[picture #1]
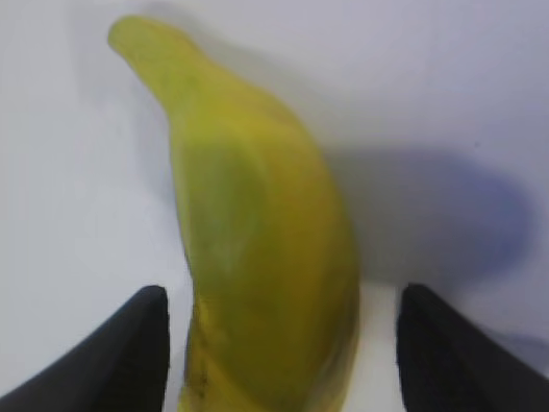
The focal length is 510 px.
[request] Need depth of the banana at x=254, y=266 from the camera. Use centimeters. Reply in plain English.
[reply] From the lens, the banana at x=254, y=266 is about 10 centimetres away.
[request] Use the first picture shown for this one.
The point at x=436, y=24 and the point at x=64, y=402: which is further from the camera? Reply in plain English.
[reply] Of the point at x=436, y=24 and the point at x=64, y=402, the more remote from the camera is the point at x=436, y=24.
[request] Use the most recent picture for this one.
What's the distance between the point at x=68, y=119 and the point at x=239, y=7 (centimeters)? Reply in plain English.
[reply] The 3D distance between the point at x=68, y=119 and the point at x=239, y=7 comes to 7 centimetres.
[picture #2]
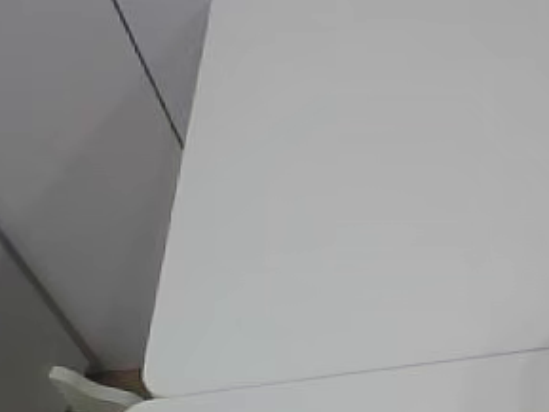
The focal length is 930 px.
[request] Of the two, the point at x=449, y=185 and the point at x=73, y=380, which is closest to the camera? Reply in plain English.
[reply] Checking the point at x=449, y=185 against the point at x=73, y=380, the one with less depth is the point at x=449, y=185.
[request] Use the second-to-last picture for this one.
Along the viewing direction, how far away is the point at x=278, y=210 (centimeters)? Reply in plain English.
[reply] The range from the camera to the point at x=278, y=210 is 10 centimetres.
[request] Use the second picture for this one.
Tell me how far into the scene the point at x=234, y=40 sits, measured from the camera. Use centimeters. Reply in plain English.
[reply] Relative to the camera, the point at x=234, y=40 sits at a depth of 104 centimetres.
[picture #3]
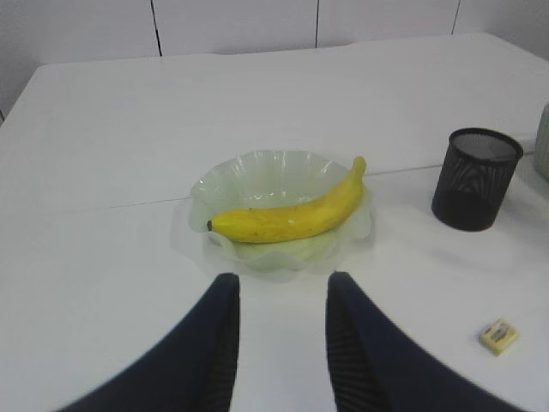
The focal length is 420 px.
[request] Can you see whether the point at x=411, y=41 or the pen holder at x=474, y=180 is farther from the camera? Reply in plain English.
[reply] Between the pen holder at x=474, y=180 and the point at x=411, y=41, the one that lies farther from the camera is the point at x=411, y=41.
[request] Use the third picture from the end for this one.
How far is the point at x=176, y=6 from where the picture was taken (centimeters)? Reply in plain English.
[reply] Along the camera's viewing axis, the point at x=176, y=6 is 12 centimetres out.
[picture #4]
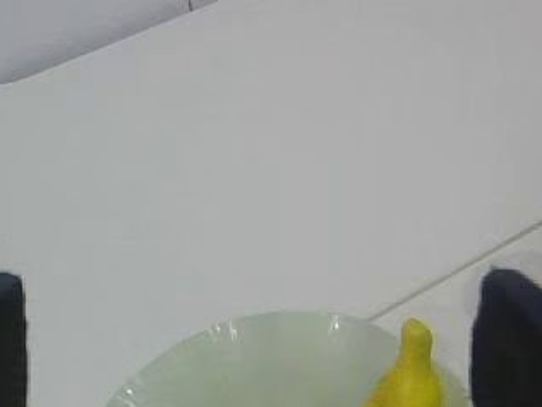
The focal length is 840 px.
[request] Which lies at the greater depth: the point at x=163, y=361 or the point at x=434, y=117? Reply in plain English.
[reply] Of the point at x=163, y=361 and the point at x=434, y=117, the one farther from the camera is the point at x=434, y=117.
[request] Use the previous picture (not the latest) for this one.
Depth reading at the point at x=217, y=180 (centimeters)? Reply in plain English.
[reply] The image puts the point at x=217, y=180 at a depth of 55 centimetres.
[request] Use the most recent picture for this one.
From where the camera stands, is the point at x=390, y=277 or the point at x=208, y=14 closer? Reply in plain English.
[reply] Of the point at x=390, y=277 and the point at x=208, y=14, the lower depth value goes to the point at x=390, y=277.
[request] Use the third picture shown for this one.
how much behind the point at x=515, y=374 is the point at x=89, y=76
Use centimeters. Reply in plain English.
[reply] From the viewpoint, the point at x=89, y=76 is farther than the point at x=515, y=374 by approximately 54 centimetres.
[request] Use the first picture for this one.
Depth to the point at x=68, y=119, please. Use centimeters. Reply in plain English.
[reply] The depth of the point at x=68, y=119 is 15 centimetres.
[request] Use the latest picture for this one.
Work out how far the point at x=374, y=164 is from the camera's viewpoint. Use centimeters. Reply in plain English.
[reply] The point at x=374, y=164 appears at a camera distance of 74 centimetres.
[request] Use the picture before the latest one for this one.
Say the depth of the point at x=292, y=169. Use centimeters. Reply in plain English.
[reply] The point at x=292, y=169 appears at a camera distance of 58 centimetres.
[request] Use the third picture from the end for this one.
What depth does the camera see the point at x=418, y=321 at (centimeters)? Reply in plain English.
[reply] From where the picture was taken, the point at x=418, y=321 is about 69 centimetres away.
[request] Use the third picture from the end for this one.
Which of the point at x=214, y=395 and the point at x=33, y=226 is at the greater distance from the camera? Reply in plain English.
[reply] Measured from the camera, the farther of the point at x=214, y=395 and the point at x=33, y=226 is the point at x=33, y=226.
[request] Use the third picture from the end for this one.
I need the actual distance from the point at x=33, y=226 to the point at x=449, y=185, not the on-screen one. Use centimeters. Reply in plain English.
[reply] Straight-line distance, the point at x=33, y=226 to the point at x=449, y=185: 82 centimetres.
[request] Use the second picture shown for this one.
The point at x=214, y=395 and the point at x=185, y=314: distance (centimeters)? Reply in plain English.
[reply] Taking depth into account, the point at x=214, y=395 and the point at x=185, y=314 are 9 centimetres apart.
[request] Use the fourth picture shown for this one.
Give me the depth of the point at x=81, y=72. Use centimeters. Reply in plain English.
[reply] Seen from the camera, the point at x=81, y=72 lies at a depth of 96 centimetres.
